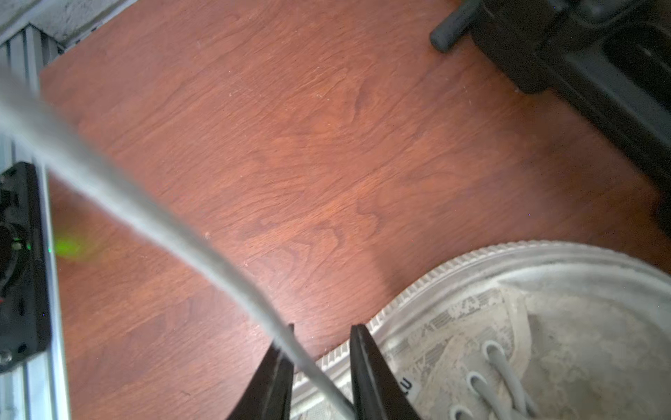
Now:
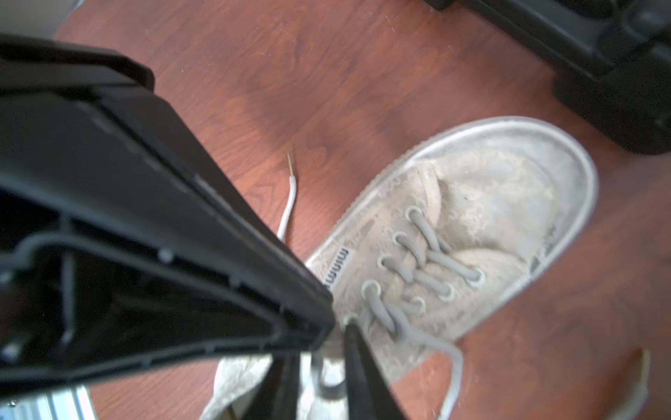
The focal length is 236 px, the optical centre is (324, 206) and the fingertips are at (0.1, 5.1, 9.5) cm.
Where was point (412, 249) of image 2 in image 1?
[495, 408]
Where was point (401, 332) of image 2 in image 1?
out of view
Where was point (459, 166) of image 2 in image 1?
[557, 307]
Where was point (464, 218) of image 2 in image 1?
[547, 360]
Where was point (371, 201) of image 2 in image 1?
[440, 317]
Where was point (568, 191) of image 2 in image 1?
out of view
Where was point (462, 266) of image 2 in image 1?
out of view
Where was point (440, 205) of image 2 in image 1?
[530, 352]
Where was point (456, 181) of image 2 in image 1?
[546, 318]
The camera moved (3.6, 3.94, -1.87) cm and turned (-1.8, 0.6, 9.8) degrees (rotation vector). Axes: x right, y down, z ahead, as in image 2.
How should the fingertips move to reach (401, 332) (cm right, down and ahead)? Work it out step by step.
Match in image 1: out of view, so can't triangulate
Depth by eye ≈ 10.3 cm
Right of the camera ≈ 3.4 cm
Down from the camera ≈ 5.2 cm
Offset = (right, down, depth) - fingertips = (3.4, 5.2, 10.3) - (0.1, 5.1, 9.5) = (3.3, 0.1, 0.8) cm
Would closing now pinch that exact spot? maybe
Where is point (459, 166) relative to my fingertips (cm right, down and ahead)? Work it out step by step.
Match in image 1: (557, 307)
Lens distortion: small
With the camera's turn undone = (557, 307) rotated by (1.8, -0.6, -9.8) degrees = (563, 258)
Parallax in x = 563 - 459 = 104 px
Pixels from centre = 563 - 324 = 239 px
Depth = (focal length × move right - pixels from centre × move ahead) / parallax = (236 × 3.6 - 239 × (-1.87)) / 104 = (849.6 - (-446.93)) / 104 = 1296.53 / 104 = 12.5 cm
Right of the camera = (x - centre x) × depth / focal length = (459 - 324) × 12.5 / 236 = 7.2 cm
Down from the camera = (y - centre y) × depth / focal length = (166 - 206) × 12.5 / 236 = -2.1 cm
Offset = (right, down, depth) - fingertips = (7.2, -2.1, 12.5) - (0.1, 5.1, 9.5) = (7.1, -7.2, 3.0) cm
Would closing now pinch that exact spot? no
